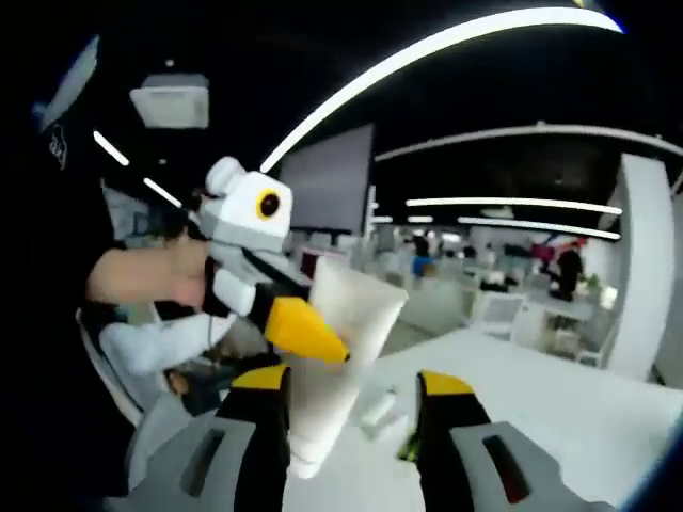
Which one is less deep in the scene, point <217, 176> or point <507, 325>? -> Point <217, 176>.
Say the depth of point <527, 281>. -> 3.45 meters.
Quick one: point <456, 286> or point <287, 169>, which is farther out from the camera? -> Point <456, 286>.
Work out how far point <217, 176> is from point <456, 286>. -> 2.77 meters.
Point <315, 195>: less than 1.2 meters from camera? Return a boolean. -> True
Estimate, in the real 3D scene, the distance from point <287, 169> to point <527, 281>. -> 4.47 meters.
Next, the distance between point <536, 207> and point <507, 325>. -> 3.68 meters.
